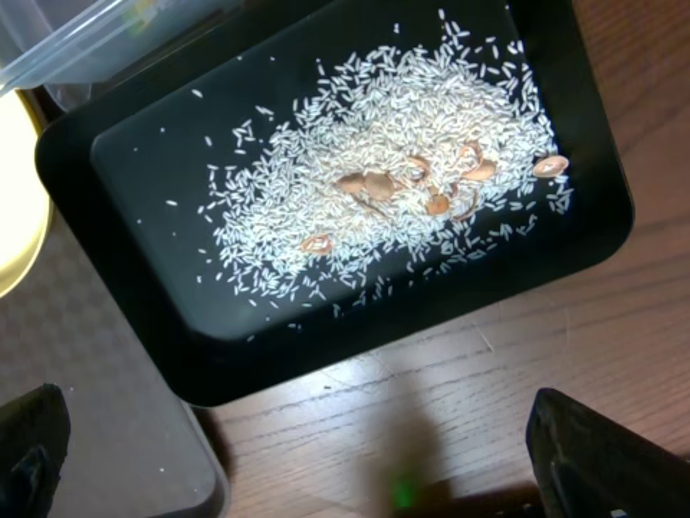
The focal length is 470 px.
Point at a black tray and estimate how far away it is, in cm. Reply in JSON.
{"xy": [118, 166], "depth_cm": 28.4}
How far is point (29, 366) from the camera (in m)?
0.34
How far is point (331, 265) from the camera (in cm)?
28.9
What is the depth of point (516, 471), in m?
0.33
